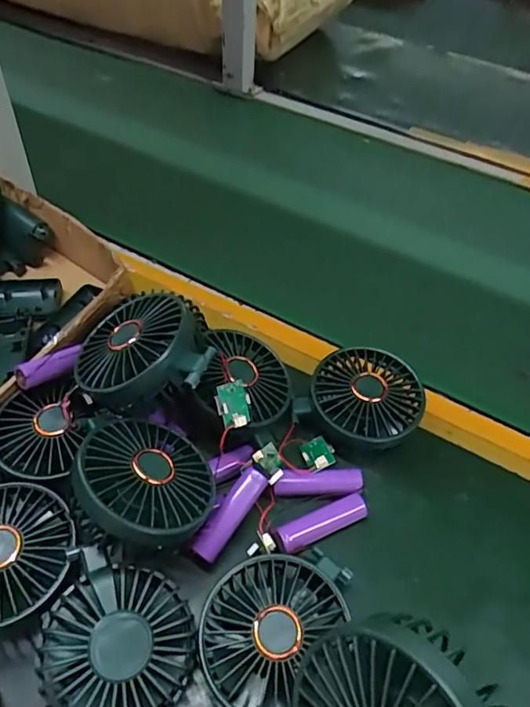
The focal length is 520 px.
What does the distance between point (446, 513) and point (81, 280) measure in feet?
1.248

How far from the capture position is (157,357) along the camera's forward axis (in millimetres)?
330

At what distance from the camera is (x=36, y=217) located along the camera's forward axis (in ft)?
1.699

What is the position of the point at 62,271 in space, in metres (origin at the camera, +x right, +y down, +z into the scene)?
(-0.201, -0.081, 0.518)

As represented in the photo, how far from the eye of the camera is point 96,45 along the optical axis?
0.928 m

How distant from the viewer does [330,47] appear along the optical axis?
98.4 cm

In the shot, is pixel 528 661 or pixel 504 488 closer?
pixel 528 661

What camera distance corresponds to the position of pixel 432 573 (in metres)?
0.360

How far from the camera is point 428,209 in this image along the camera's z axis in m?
0.655

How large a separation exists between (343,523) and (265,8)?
732 mm

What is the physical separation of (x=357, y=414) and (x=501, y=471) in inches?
5.01

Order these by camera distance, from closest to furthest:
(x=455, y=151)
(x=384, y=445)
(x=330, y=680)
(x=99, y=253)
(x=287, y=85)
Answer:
1. (x=330, y=680)
2. (x=384, y=445)
3. (x=99, y=253)
4. (x=455, y=151)
5. (x=287, y=85)

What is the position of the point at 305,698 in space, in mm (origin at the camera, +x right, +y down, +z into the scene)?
(18, 150, 227)

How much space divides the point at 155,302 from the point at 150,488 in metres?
0.129

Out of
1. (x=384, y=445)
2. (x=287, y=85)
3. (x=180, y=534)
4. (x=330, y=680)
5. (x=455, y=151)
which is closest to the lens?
(x=330, y=680)

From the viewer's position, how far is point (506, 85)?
0.966 metres

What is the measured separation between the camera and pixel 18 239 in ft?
1.656

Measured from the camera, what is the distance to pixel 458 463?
0.416 m

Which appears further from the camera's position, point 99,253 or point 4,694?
point 99,253

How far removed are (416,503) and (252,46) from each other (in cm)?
72.4

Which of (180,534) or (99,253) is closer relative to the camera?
(180,534)

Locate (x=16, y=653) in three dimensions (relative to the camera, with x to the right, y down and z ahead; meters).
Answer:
(-0.155, 0.186, 0.324)

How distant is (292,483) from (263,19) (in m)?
0.713
